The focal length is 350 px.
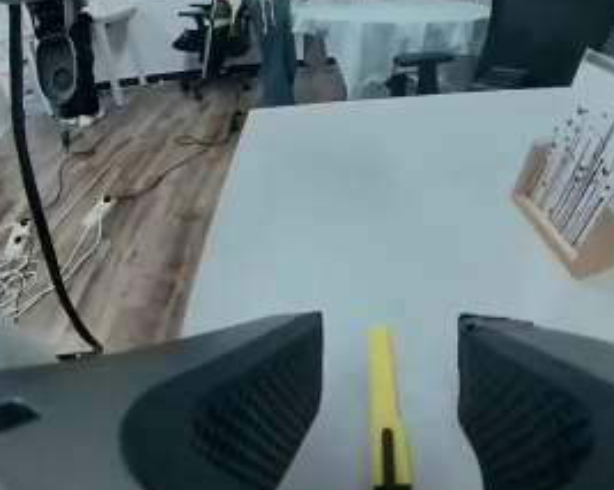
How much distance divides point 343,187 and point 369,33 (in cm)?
105.9

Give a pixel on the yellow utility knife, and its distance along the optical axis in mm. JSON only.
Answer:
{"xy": [382, 422], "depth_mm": 173}

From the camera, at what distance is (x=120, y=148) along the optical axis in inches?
87.30

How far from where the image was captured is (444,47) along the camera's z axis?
106.6 cm

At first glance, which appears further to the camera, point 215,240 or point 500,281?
point 215,240

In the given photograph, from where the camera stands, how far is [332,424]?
182 millimetres

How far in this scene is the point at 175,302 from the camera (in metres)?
1.283

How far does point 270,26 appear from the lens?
1.481m

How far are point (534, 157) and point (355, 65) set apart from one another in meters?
1.134

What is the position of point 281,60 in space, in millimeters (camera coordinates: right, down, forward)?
(-162, -925, 1623)

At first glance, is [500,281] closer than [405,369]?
No

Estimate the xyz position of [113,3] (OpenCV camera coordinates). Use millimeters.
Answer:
(-1966, -2098, 2656)

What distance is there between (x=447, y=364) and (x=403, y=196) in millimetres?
162

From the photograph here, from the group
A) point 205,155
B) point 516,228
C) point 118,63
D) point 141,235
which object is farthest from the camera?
point 118,63

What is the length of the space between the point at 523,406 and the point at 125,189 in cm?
207.4

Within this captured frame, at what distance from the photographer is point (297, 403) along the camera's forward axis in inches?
4.09

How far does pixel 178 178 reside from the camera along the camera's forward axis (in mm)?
1884

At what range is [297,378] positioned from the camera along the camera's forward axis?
102 mm
